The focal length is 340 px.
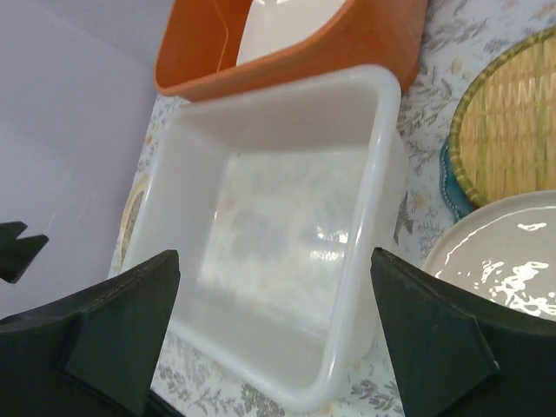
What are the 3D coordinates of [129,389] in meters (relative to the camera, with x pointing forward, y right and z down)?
(0.099, -0.043, 0.052)

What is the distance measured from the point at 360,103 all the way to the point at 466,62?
14.8 cm

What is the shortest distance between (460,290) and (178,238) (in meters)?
0.515

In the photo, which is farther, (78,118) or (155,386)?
(78,118)

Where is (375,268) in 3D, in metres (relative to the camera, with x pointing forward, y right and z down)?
(0.141, 0.040, 0.023)

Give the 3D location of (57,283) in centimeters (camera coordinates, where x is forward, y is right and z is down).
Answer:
(79.8, -52.1, 16.9)

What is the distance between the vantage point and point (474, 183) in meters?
0.314

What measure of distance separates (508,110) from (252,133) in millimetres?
317

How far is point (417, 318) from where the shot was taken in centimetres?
9.9

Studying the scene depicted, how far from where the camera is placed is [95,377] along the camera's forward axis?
0.081 meters

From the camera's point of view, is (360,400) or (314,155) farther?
(314,155)

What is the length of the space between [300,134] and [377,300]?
34.6 cm

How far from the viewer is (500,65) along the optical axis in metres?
0.311

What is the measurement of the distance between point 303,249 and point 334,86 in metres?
0.216

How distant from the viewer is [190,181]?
1.869ft

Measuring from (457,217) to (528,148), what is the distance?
83 millimetres

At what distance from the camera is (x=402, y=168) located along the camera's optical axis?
0.375 m

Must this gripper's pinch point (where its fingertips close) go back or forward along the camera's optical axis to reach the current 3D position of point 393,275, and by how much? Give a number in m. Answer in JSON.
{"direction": "back", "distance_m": 0.030}

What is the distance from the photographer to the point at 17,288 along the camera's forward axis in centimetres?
74.3

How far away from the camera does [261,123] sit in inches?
18.16

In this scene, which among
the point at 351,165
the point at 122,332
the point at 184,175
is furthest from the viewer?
the point at 184,175

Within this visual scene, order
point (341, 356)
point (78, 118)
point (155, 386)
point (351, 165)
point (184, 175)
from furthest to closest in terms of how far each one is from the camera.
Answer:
point (78, 118) > point (155, 386) > point (184, 175) > point (351, 165) > point (341, 356)

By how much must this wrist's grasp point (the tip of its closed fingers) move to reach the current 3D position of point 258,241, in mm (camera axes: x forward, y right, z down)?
(371, -29, 26)

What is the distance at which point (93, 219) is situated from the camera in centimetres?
84.7

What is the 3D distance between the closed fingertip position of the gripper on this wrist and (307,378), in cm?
18.2

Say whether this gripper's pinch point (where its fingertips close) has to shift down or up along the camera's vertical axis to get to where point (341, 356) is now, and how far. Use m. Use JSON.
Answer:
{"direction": "down", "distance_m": 0.092}

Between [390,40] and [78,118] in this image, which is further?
[78,118]
